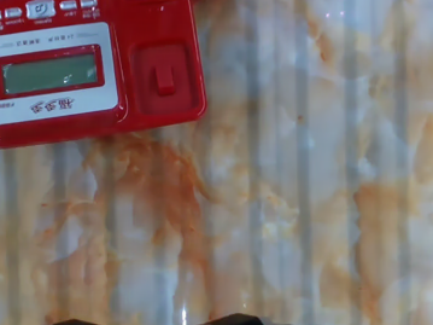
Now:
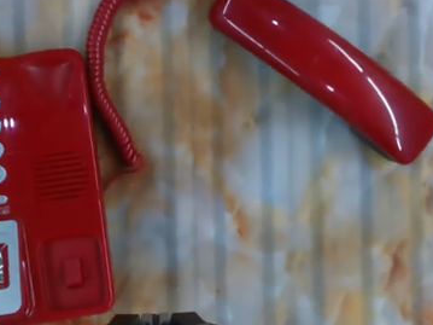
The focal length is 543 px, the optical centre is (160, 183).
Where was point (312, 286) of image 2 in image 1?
[395, 111]
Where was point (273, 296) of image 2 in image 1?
[355, 121]
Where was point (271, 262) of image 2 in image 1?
[354, 87]
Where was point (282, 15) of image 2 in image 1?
out of view
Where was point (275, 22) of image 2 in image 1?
out of view
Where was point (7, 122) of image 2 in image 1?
out of view
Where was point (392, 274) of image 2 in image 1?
out of view
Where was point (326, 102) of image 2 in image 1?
out of view
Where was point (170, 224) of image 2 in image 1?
[252, 49]
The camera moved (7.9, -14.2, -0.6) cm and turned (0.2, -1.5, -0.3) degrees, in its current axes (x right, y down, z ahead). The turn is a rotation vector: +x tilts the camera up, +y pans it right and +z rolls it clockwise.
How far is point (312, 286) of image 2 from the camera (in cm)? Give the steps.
Match in image 1: (395, 111)
Lens distortion: small
With the camera's turn undone = (395, 111) rotated by (-0.2, 1.5, 0.3) degrees = (412, 113)
Shift in y = 113 - 286 = -173 px
Pixels from centre = 113 - 183 = -70 px
Depth = (focal length × move down - pixels from centre × move ahead) / shift = (543 × (-14.2) - (-70) × (-0.6)) / (-173) = (-7710.6 - 42) / (-173) = -7752.6 / (-173) = 44.8 cm
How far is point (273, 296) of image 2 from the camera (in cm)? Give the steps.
Match in image 1: (355, 121)
Lens distortion: small
With the camera's turn undone = (355, 121) rotated by (-0.2, 1.5, 0.3) degrees = (371, 123)
Shift in y = 123 - 296 = -173 px
Pixels from centre = 123 - 183 = -60 px
Depth = (focal length × move down - pixels from centre × move ahead) / shift = (543 × (-14.2) - (-60) × (-0.6)) / (-173) = (-7710.6 - 36) / (-173) = -7746.6 / (-173) = 44.8 cm
